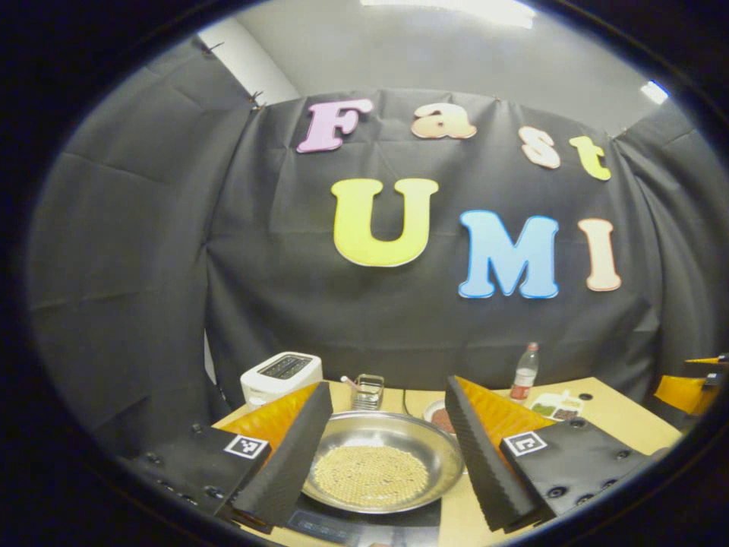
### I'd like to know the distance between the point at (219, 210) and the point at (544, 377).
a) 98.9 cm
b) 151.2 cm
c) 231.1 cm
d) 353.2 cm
b

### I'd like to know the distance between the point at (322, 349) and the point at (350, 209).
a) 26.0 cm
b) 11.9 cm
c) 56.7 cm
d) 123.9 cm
c

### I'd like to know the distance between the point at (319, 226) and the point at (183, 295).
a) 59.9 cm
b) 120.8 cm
a

